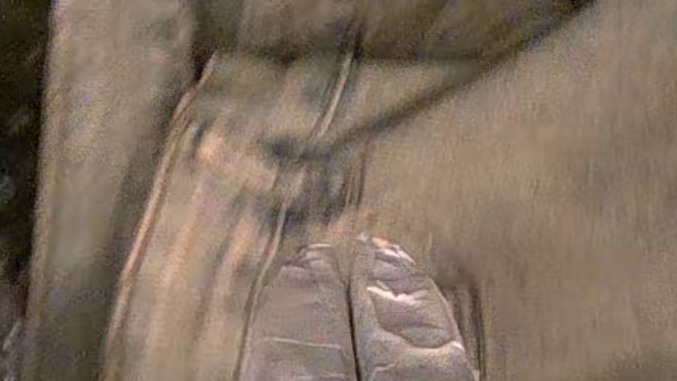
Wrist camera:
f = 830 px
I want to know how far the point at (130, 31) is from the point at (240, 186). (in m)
0.054m
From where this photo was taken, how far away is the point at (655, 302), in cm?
21.8cm
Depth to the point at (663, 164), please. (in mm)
223mm
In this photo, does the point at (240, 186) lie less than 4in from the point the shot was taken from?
nope
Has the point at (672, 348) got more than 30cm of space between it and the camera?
nope
